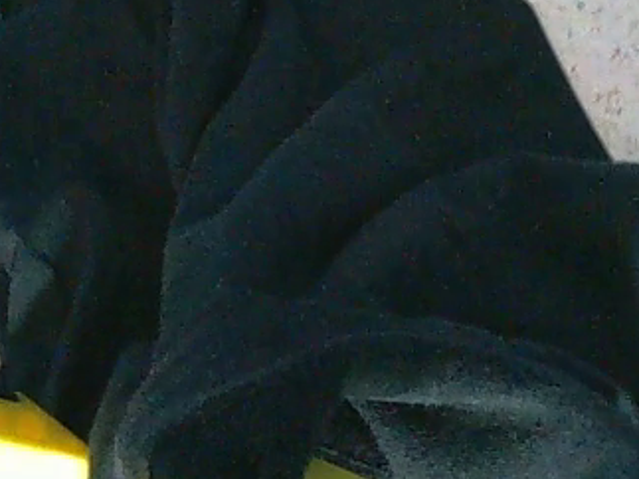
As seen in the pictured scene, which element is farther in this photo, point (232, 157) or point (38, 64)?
point (38, 64)

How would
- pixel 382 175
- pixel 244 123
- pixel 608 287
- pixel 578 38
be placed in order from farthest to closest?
pixel 578 38 > pixel 244 123 > pixel 382 175 > pixel 608 287

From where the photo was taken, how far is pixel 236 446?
8.6cm

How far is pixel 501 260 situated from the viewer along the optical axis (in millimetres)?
276

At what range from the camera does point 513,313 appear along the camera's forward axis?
272 mm

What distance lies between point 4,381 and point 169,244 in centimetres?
10.0

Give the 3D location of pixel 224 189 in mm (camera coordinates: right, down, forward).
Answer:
(-38, -20, 310)

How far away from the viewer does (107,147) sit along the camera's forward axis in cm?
34.6

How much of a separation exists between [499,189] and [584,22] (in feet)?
0.410

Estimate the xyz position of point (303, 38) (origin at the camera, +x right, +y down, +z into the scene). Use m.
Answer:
(-0.008, -0.092, 0.352)

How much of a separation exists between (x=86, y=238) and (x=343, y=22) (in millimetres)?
152

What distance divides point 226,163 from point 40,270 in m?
0.094

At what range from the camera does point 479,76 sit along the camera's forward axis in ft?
1.112

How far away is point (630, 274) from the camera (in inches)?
10.97

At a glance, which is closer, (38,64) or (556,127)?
(556,127)

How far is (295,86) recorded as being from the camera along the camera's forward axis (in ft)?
1.110

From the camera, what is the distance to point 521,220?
27.9cm

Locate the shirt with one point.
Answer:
(264, 125)
